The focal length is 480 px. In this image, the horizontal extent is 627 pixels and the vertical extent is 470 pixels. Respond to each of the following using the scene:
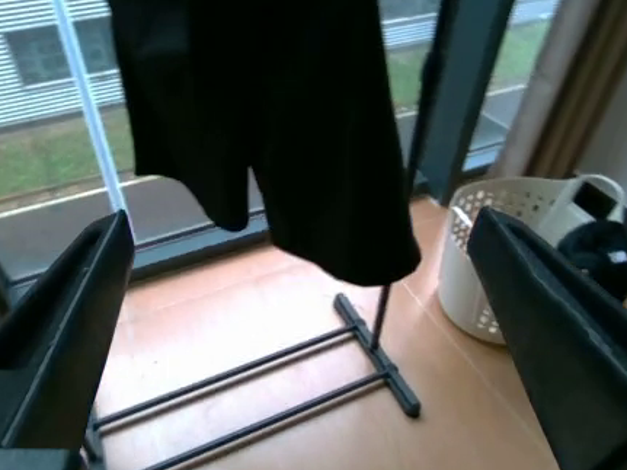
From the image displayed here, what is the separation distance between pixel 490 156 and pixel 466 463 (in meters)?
1.163

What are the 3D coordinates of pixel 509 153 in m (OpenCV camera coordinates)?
(0.645, -0.268, 1.637)

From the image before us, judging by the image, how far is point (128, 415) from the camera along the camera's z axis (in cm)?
115.5

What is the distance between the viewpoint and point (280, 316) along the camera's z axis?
143.4 cm

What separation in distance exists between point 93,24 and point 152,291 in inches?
31.64

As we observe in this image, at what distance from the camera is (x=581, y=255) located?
1.206 meters

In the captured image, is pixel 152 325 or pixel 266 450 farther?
pixel 152 325

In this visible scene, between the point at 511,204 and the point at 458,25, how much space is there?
55.5 centimetres

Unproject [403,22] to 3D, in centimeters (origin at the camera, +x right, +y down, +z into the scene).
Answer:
(26.1, -62.3, 143.1)

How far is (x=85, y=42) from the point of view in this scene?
1.069m

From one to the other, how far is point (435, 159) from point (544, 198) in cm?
42.5

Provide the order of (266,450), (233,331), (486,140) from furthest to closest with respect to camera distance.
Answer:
(486,140) → (233,331) → (266,450)

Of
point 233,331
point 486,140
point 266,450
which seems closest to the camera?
point 266,450

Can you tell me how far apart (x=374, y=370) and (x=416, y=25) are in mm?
1017

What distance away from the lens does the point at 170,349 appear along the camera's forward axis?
52.31 inches

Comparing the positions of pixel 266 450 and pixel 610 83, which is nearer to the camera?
pixel 266 450

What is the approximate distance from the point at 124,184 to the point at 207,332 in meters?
0.502

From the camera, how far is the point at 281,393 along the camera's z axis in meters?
1.238

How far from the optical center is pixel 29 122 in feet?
3.677

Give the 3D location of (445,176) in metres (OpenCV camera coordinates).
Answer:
(0.460, -0.203, 1.720)

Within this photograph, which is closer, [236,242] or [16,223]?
[16,223]

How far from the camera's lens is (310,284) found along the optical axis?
1.539 metres

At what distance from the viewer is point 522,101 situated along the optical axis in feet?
5.089
